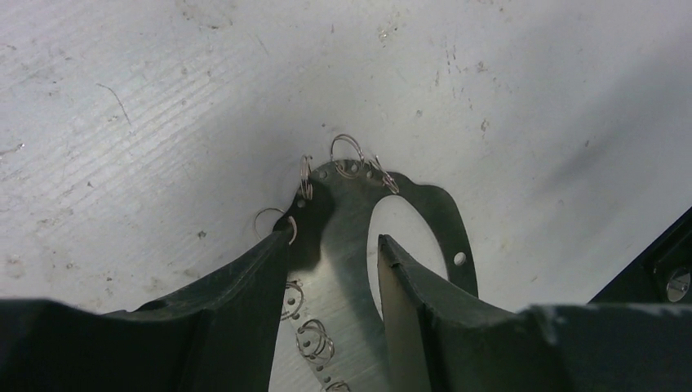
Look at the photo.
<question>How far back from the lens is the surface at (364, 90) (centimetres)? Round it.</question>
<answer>18 cm.</answer>
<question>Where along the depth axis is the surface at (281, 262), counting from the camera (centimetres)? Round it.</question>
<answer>13 cm.</answer>
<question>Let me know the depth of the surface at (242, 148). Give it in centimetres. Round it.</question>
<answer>17 cm.</answer>
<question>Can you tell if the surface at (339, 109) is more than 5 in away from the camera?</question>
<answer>Yes.</answer>
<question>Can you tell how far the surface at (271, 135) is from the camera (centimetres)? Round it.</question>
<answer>17 cm.</answer>
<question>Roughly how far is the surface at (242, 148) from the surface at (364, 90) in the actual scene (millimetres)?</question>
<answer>69 mm.</answer>
